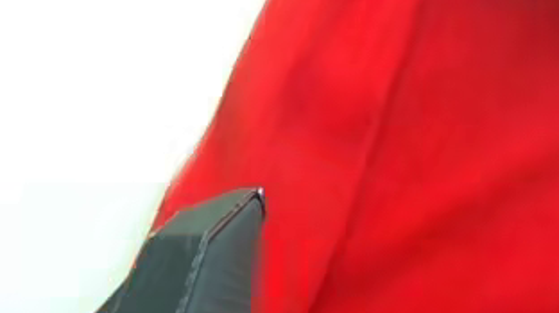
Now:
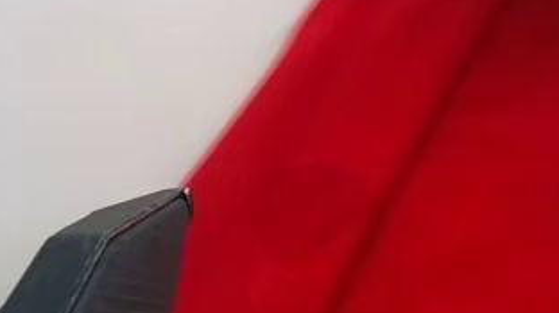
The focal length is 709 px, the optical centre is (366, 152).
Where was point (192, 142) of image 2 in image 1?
[235, 45]
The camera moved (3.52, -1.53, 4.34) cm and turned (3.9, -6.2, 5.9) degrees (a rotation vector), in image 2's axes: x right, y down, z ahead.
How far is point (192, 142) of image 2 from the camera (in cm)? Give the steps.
In image 1: (235, 45)
Lens distortion: small
Corrected for the turn = (235, 45) rotated by (-3.9, 6.2, -5.9) degrees = (306, 105)
Parallax in x = 306 - 192 = 114 px
Pixels from centre = 306 - 366 = -60 px
Depth = (focal length * move right - pixels from centre * move ahead) / parallax = (709 * 3.52 - (-60) * 4.34) / 114 = (2495.68 - (-260.4)) / 114 = 2756.08 / 114 = 24.2 cm
